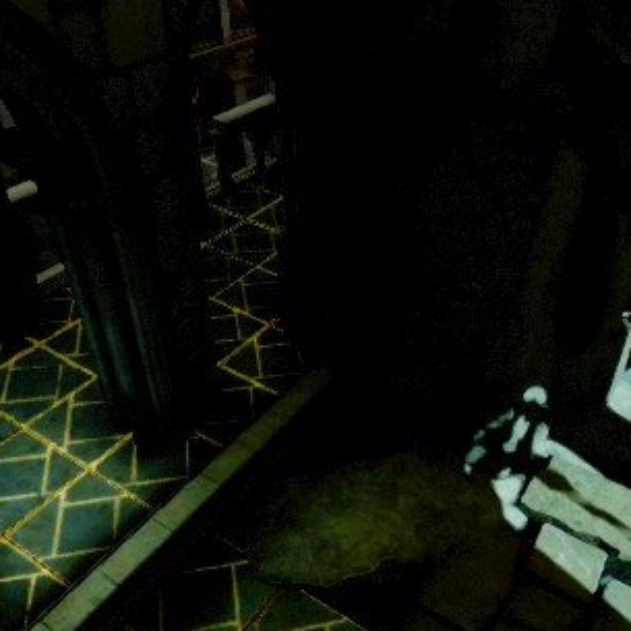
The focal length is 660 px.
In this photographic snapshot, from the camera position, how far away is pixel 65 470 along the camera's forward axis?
7100 mm

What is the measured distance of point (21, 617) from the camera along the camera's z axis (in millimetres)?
5869

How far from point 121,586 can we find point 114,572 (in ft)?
0.49

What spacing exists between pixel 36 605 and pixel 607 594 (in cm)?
516

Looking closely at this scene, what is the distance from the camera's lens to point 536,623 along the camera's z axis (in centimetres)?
593

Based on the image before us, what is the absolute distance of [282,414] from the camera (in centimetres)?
741

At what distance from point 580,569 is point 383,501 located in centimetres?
209

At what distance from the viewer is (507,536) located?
262 inches

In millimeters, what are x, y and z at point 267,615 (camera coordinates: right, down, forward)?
(-406, 2736, 6078)

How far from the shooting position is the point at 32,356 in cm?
849

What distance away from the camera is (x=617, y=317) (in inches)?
303

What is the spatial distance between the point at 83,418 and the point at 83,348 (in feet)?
4.01

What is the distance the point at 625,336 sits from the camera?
7.89 m

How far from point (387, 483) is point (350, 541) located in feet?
2.62

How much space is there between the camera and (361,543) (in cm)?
653

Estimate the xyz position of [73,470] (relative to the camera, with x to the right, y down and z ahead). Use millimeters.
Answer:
(-2411, 1590, 7096)

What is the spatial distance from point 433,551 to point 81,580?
3.25 m

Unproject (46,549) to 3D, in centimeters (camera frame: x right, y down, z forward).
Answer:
(-240, 214, 637)
